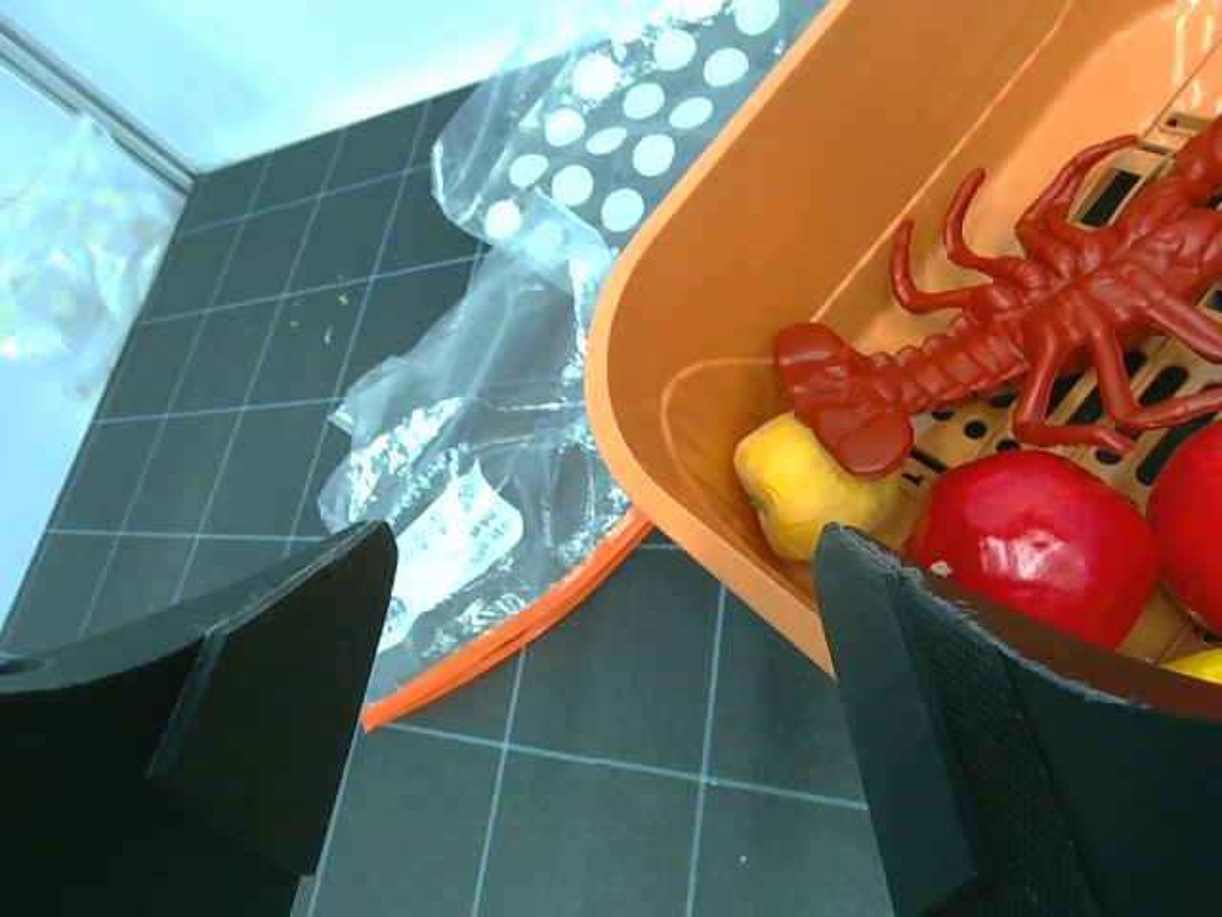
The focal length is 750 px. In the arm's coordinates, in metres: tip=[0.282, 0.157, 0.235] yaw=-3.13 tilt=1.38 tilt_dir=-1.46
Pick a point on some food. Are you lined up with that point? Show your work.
Food: pixel (1020, 526)
Going straight down, the gripper lands at: (839, 711)
Offset right in the picture ~ 0.081 m
Offset up in the picture ~ 0.036 m
Picture right, in the arm's axes = (cos(yaw), sin(yaw)) = (cos(-3.13), sin(-3.13)) = (-1.000, -0.012)
Picture up, in the arm's axes = (-sin(yaw), cos(yaw)) = (0.012, -1.000)
Move = offset right * picture right + offset up * picture up = 0.081 * (-1.000, -0.012) + 0.036 * (0.012, -1.000) = (-0.081, -0.037) m
Goal = tip + move = (0.282, 0.157) + (-0.081, -0.037) = (0.201, 0.120) m
Distance to move = sqrt((-0.081)**2 + (-0.037)**2) = 0.089 m
Lined up (within 0.02 m)? 0.089 >= 0.02, so no
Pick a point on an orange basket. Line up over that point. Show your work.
Orange basket: pixel (898, 96)
Going straight down, the gripper lands at: (839, 711)
Offset right in the picture ~ 0.077 m
Offset up in the picture ~ 0.207 m
Picture right, in the arm's axes = (cos(yaw), sin(yaw)) = (cos(-3.13), sin(-3.13)) = (-1.000, -0.012)
Picture up, in the arm's axes = (-sin(yaw), cos(yaw)) = (0.012, -1.000)
Move = offset right * picture right + offset up * picture up = 0.077 * (-1.000, -0.012) + 0.207 * (0.012, -1.000) = (-0.075, -0.208) m
Goal = tip + move = (0.282, 0.157) + (-0.075, -0.208) = (0.207, -0.051) m
Distance to move = sqrt((-0.075)**2 + (-0.208)**2) = 0.221 m
Lined up already (within 0.02 m)? 0.221 >= 0.02, so no
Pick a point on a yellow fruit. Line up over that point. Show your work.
Yellow fruit: pixel (799, 488)
Going straight down, the gripper lands at: (839, 711)
Offset right in the picture ~ 0.012 m, after correcting for the viewing angle (in raw pixels, the point is left of the landing spot)
Offset up in the picture ~ 0.068 m
Picture right, in the arm's axes = (cos(yaw), sin(yaw)) = (cos(-3.13), sin(-3.13)) = (-1.000, -0.012)
Picture up, in the arm's axes = (-sin(yaw), cos(yaw)) = (0.012, -1.000)
Move = offset right * picture right + offset up * picture up = 0.012 * (-1.000, -0.012) + 0.068 * (0.012, -1.000) = (-0.011, -0.068) m
Goal = tip + move = (0.282, 0.157) + (-0.011, -0.068) = (0.271, 0.089) m
Distance to move = sqrt((-0.011)**2 + (-0.068)**2) = 0.069 m
Lined up already (within 0.02 m)? 0.069 >= 0.02, so no
